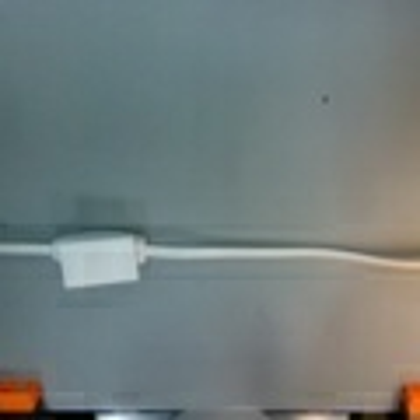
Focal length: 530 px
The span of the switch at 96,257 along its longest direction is 50 mm.
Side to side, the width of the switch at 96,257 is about 34 mm.
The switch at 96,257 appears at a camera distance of 319 mm.
